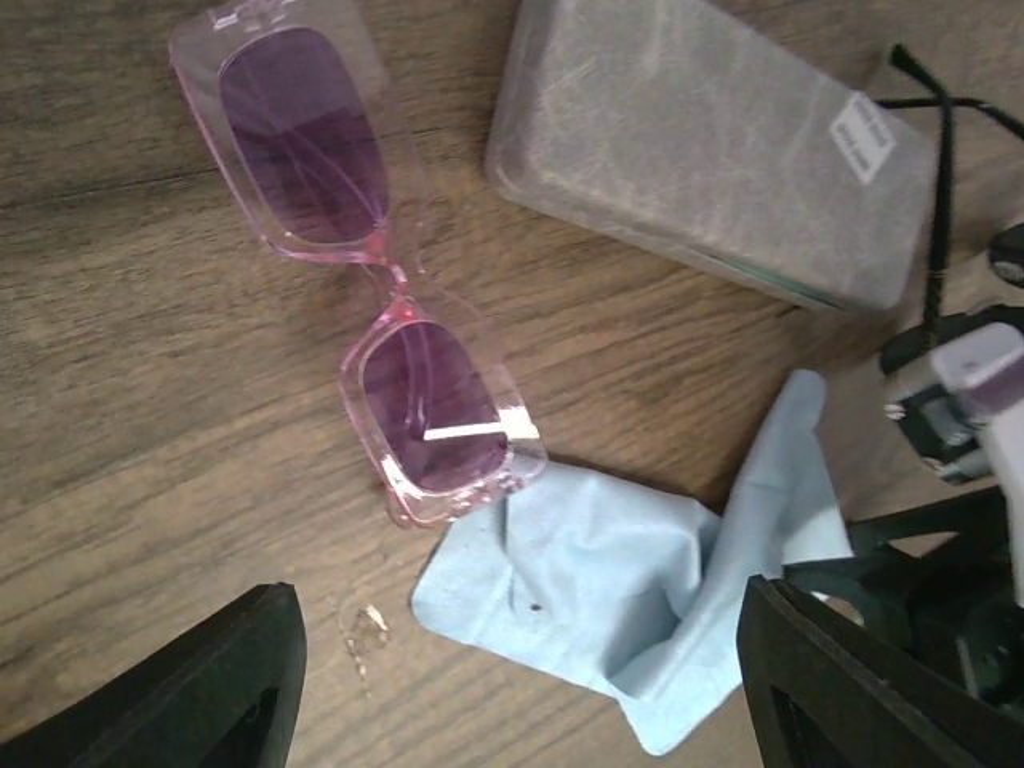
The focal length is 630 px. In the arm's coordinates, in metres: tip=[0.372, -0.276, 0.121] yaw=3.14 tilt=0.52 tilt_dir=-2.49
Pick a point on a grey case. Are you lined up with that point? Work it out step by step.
Grey case: at (656, 127)
Spot straight below the gripper: (389, 475)
Offset right in the picture ~ 0.076 m
Offset up in the picture ~ 0.097 m
Picture right, in the arm's axes = (cos(yaw), sin(yaw)) = (cos(3.14), sin(3.14)) = (-1.000, 0.002)
Picture up, in the arm's axes = (-sin(yaw), cos(yaw)) = (-0.002, -1.000)
Move = offset right * picture right + offset up * picture up = 0.076 * (-1.000, 0.002) + 0.097 * (-0.002, -1.000) = (-0.076, -0.097) m
Goal = tip + move = (0.372, -0.276) + (-0.076, -0.097) = (0.296, -0.373) m
Length of the move = sqrt((-0.076)**2 + (-0.097)**2) = 0.123 m
Lined up (within 0.02 m)? 0.123 >= 0.02, so no
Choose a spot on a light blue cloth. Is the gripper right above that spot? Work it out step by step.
Light blue cloth: at (599, 580)
Spot straight below the gripper: (389, 475)
Offset right in the picture ~ 0.081 m
Offset up in the picture ~ -0.055 m
Picture right, in the arm's axes = (cos(yaw), sin(yaw)) = (cos(3.14), sin(3.14)) = (-1.000, 0.002)
Picture up, in the arm's axes = (-sin(yaw), cos(yaw)) = (-0.002, -1.000)
Move = offset right * picture right + offset up * picture up = 0.081 * (-1.000, 0.002) + (-0.055) * (-0.002, -1.000) = (-0.081, 0.055) m
Goal = tip + move = (0.372, -0.276) + (-0.081, 0.055) = (0.291, -0.221) m
Length of the move = sqrt((-0.081)**2 + 0.055**2) = 0.098 m
Lined up (within 0.02 m)? 0.098 >= 0.02, so no
